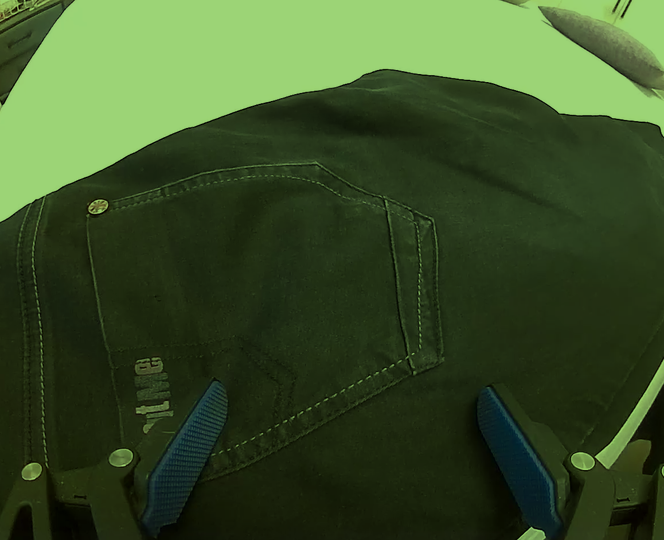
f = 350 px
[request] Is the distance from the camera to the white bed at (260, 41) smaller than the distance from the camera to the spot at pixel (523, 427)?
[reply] No
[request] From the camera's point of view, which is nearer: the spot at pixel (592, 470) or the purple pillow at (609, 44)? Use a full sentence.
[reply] Looking at the spot at pixel (592, 470) and the purple pillow at (609, 44), the camera sits closer to the spot at pixel (592, 470).
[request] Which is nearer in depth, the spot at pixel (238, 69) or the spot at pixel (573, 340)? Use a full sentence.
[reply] Out of the spot at pixel (238, 69) and the spot at pixel (573, 340), closest to the camera is the spot at pixel (573, 340).
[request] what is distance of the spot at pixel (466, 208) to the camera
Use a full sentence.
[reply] The spot at pixel (466, 208) has a depth from the camera of 18.5cm.
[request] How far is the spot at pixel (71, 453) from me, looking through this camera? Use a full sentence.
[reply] The camera depth at the spot at pixel (71, 453) is 10.0cm.
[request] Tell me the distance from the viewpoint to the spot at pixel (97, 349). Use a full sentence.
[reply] The camera sees the spot at pixel (97, 349) at a depth of 12.4cm.
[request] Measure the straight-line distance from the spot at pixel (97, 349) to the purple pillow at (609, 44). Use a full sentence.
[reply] The 3D distance between the spot at pixel (97, 349) and the purple pillow at (609, 44) comes to 124.5cm.
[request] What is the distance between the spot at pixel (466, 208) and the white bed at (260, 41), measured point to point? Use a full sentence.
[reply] The real-world distance between the spot at pixel (466, 208) and the white bed at (260, 41) is approximately 27.3cm.
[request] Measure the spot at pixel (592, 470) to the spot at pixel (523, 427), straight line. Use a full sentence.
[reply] The actual distance between the spot at pixel (592, 470) and the spot at pixel (523, 427) is close to 2.8cm.
